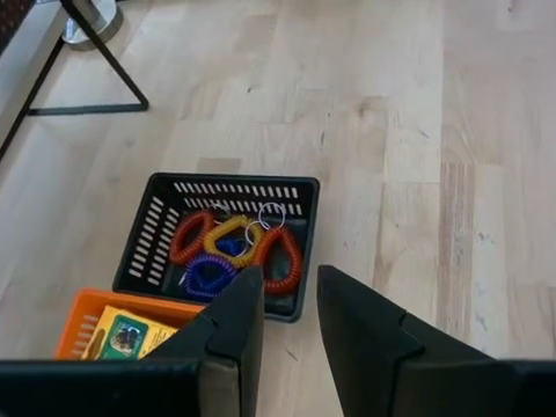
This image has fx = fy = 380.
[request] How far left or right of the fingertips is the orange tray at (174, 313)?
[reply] left 2.7 in
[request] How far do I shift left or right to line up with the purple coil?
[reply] left 2.1 in
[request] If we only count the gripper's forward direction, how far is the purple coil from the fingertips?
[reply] 7.2 in
